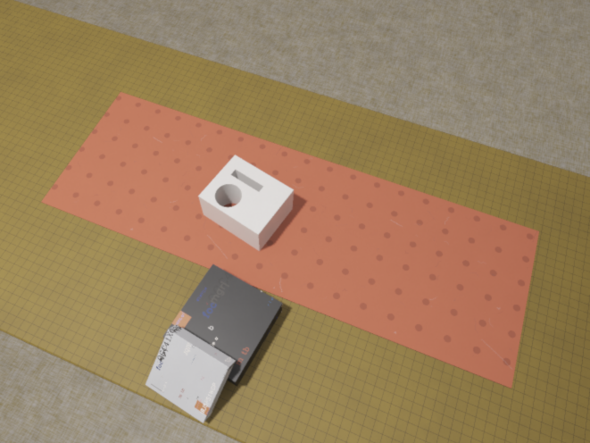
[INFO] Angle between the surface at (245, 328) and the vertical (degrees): 90
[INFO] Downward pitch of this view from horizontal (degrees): 63
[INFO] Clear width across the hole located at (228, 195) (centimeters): 3.7
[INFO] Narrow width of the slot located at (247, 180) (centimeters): 1.1
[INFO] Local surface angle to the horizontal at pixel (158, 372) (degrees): 38
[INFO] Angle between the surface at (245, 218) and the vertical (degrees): 89
